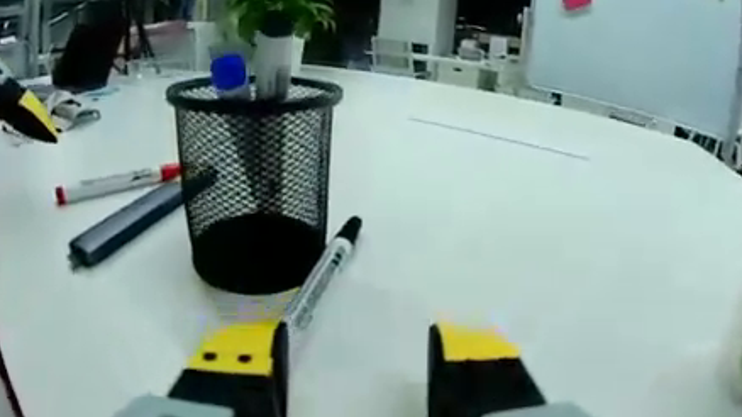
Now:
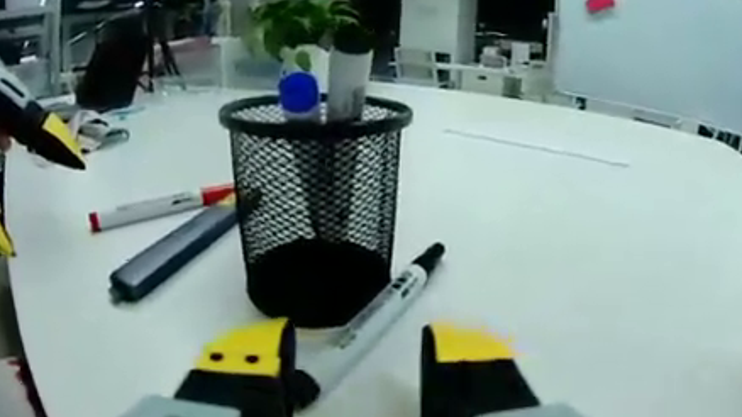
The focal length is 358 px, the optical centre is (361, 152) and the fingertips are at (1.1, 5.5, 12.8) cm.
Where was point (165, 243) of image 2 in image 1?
[121, 214]
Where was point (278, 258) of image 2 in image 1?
[223, 230]
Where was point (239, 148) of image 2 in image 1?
[184, 125]
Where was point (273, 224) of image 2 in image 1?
[217, 198]
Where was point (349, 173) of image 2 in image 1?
[282, 150]
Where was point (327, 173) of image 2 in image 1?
[262, 150]
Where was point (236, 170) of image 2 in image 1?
[181, 146]
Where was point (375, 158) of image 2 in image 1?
[304, 136]
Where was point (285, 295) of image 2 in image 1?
[229, 266]
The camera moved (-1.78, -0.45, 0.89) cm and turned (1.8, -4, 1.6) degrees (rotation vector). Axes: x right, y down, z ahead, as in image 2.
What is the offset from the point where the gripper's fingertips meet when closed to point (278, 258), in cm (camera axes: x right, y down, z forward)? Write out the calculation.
In image 1: (223, 230)
Lens distortion: too large to triangulate
Depth by eye ≈ 14.5 cm
Right of the camera ≈ -3.5 cm
Down from the camera ≈ 4.5 cm
Offset = (right, down, depth) - fingertips = (-3.5, 4.5, 14.5) - (1.1, 5.5, 12.8) = (-4.6, -1.0, 1.7) cm
If I closed now, would that point be between the fingertips? no
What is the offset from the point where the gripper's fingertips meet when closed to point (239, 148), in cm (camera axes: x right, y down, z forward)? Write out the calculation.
In image 1: (184, 125)
Lens distortion: too large to triangulate
Depth by eye ≈ 13.9 cm
Right of the camera ≈ -4.9 cm
Down from the camera ≈ -0.2 cm
Offset = (right, down, depth) - fingertips = (-4.9, -0.2, 13.9) - (1.1, 5.5, 12.8) = (-6.0, -5.7, 1.1) cm
If I closed now, would that point be between the fingertips? no
